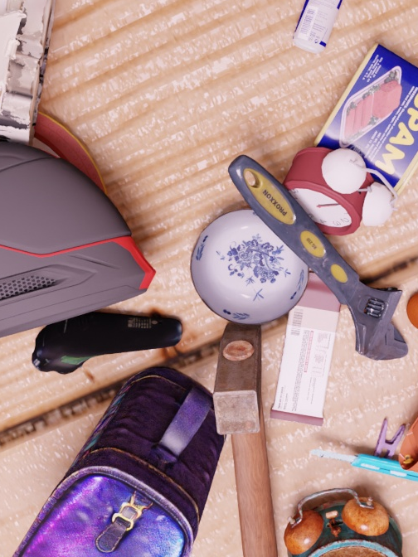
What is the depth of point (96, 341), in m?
0.745
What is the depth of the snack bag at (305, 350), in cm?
77.4
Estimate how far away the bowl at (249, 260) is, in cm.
74.6
